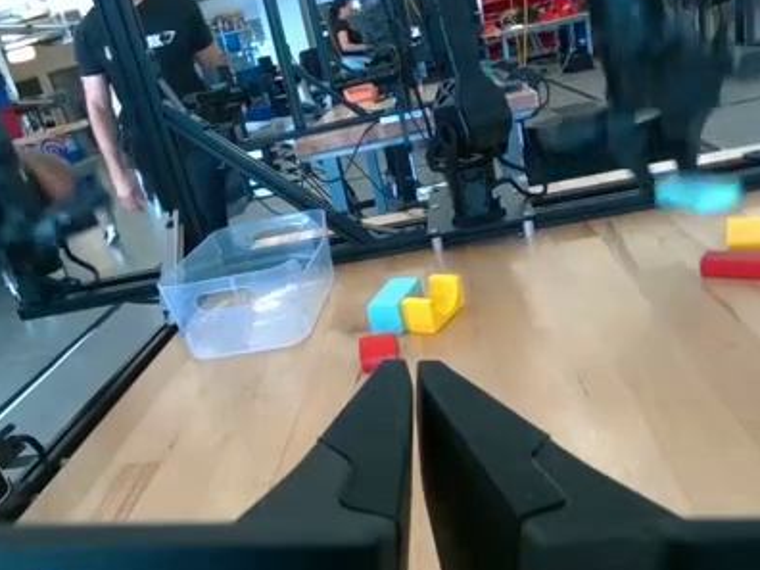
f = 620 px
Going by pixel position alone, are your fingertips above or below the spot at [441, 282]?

below

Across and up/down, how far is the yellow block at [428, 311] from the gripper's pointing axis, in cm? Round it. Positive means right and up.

[+5, -16]

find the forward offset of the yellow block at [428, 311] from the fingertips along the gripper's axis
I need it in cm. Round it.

40

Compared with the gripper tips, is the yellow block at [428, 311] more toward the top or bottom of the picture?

top

